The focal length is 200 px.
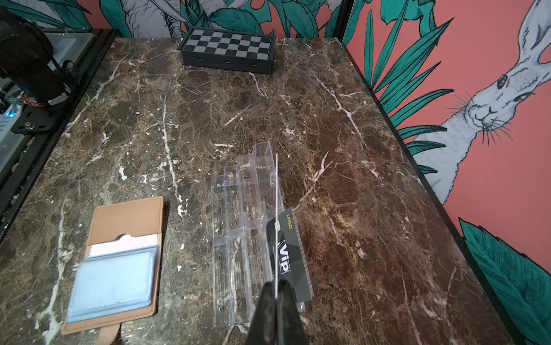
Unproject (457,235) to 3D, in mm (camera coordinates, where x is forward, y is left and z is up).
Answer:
(350, -324, -104)

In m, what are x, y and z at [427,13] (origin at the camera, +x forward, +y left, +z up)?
(0.403, -0.305, 0.296)

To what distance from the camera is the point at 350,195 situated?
14.31 inches

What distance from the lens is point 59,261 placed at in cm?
27.4

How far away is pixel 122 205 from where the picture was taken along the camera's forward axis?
1.029 ft

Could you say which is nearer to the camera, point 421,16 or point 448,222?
point 448,222

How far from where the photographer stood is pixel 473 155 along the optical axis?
13.32 inches

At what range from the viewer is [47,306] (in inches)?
9.70

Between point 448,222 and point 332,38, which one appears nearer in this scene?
point 448,222

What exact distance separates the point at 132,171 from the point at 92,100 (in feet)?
0.760

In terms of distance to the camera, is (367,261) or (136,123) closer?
(367,261)

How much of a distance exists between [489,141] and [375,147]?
0.168 meters

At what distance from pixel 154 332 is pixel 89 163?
30.4 centimetres

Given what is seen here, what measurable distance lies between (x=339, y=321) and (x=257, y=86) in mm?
490

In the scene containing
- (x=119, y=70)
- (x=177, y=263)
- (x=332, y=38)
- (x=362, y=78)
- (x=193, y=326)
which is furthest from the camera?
(x=332, y=38)

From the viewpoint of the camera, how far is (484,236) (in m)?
0.328

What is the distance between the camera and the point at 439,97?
1.278 feet

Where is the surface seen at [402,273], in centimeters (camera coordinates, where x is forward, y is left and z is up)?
(29.8, -19.4, -14.4)

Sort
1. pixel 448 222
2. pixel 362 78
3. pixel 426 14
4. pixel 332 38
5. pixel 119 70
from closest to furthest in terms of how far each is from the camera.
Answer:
pixel 448 222 → pixel 426 14 → pixel 119 70 → pixel 362 78 → pixel 332 38

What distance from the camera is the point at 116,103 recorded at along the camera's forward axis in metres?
0.448

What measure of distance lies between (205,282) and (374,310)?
240 mm

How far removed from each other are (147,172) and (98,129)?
6.33 inches

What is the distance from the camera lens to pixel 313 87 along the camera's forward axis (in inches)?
20.86
